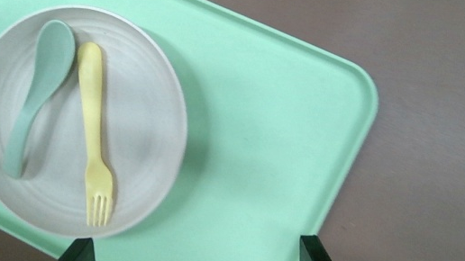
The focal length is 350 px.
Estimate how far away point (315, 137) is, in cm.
29.2
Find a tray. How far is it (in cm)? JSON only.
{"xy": [282, 112], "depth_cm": 29.5}
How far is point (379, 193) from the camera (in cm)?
29.0
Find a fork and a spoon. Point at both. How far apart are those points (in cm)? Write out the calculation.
Fork: at (89, 57), depth ~ 30.2 cm
Spoon: at (55, 43), depth ~ 29.7 cm
Offset across the image ~ 3.0 cm
Depth offset = 30.2 - 29.7 = 0.5 cm
Total distance = sqrt(offset across the image**2 + depth offset**2) = sqrt(3.0**2 + 0.5**2) = 3.0 cm
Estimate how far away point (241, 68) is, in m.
0.298
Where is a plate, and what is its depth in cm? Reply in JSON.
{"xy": [143, 133], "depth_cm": 31.0}
